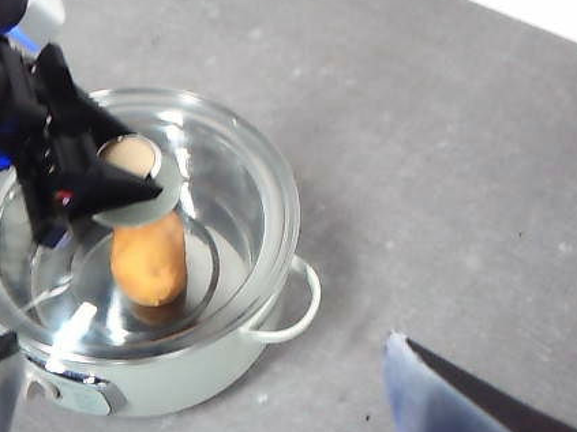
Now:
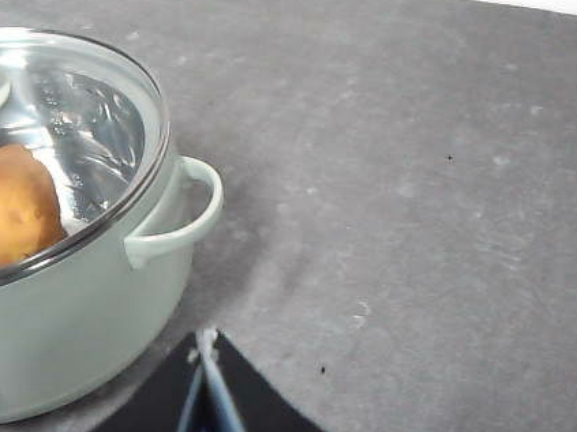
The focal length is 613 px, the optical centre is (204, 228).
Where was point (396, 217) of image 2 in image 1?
[457, 288]
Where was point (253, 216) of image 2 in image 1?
[335, 261]
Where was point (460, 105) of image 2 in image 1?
[545, 178]
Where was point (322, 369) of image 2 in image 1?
[367, 417]
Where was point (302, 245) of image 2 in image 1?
[372, 300]
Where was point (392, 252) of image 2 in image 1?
[446, 322]
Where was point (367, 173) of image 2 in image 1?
[442, 237]
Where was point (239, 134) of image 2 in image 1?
[337, 171]
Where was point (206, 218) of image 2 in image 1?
[303, 323]
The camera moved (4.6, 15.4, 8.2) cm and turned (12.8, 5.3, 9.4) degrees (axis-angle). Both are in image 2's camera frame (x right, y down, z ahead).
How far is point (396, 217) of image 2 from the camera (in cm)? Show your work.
In image 1: (457, 288)
Lens distortion: small
With the camera's turn undone = (457, 288) rotated by (-12.8, -5.3, -9.4) degrees = (419, 388)
Parallax in y = 388 - 217 = 171 px
Pixels from centre = 388 - 228 = 160 px
Depth = (focal length * move down - pixels from centre * move ahead) / parallax = (613 * 15.4 - 160 * 8.2) / 171 = (9440.2 - 1312) / 171 = 8128.2 / 171 = 47.5 cm
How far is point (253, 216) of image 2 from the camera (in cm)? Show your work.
In image 1: (335, 261)
Lens distortion: small
With the camera's turn undone = (335, 261) rotated by (-12.8, -5.3, -9.4) degrees = (295, 382)
Parallax in y = 382 - 216 = 166 px
Pixels from centre = 382 - 228 = 154 px
Depth = (focal length * move down - pixels from centre * move ahead) / parallax = (613 * 15.4 - 154 * 8.2) / 166 = (9440.2 - 1262.8) / 166 = 8177.4 / 166 = 49.3 cm
